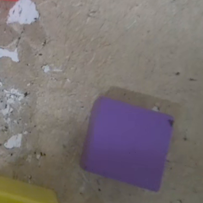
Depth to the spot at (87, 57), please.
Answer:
About 13.8 centimetres
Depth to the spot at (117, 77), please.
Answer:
About 14.0 centimetres
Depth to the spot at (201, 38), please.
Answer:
About 15.0 centimetres
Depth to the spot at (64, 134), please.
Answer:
About 13.2 centimetres
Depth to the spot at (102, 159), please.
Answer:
About 12.0 centimetres
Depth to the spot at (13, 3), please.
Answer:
About 13.2 centimetres
